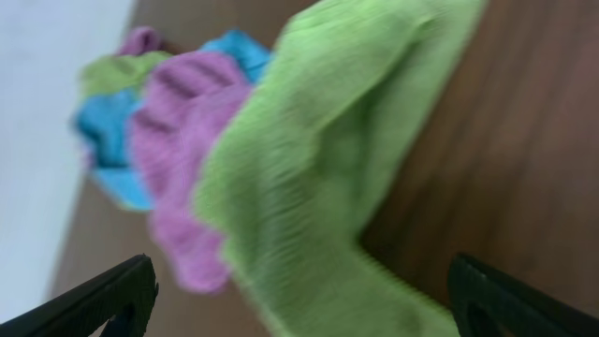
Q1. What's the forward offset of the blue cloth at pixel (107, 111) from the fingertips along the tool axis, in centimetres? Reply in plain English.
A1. The blue cloth at pixel (107, 111) is 24.0 centimeters ahead.

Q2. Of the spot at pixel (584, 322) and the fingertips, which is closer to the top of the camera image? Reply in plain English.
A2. The fingertips are closer to the top edge than the spot at pixel (584, 322).

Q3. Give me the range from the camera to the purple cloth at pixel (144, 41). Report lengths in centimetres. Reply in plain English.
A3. The depth is 38.9 centimeters.

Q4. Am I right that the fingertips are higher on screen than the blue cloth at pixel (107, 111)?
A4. No.

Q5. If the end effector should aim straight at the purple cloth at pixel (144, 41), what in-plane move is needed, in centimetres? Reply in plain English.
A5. Jog 19.9 centimeters to the left and 5.7 centimeters up.

